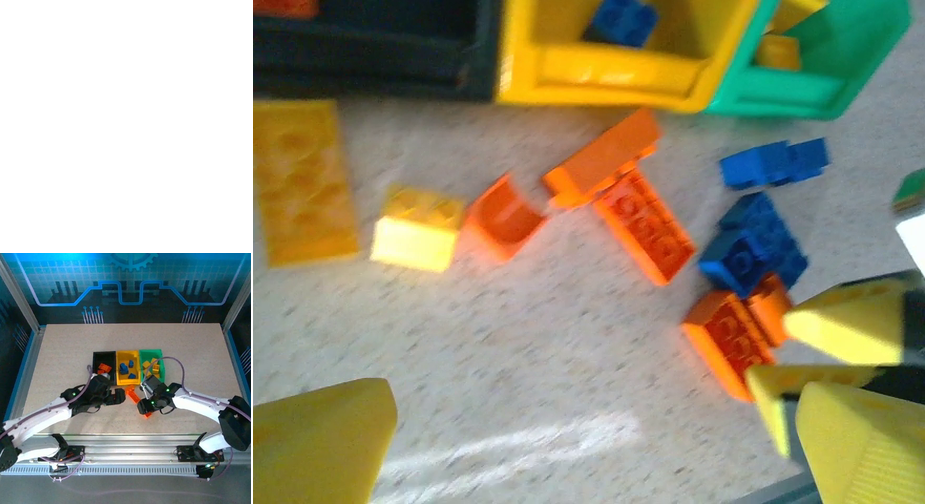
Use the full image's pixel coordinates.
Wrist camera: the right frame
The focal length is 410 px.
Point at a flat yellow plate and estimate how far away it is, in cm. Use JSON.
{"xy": [306, 178], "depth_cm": 16.2}
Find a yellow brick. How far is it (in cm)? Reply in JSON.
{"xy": [416, 230], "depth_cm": 17.1}
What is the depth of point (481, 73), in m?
0.174
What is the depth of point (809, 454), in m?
0.089
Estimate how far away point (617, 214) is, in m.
0.231
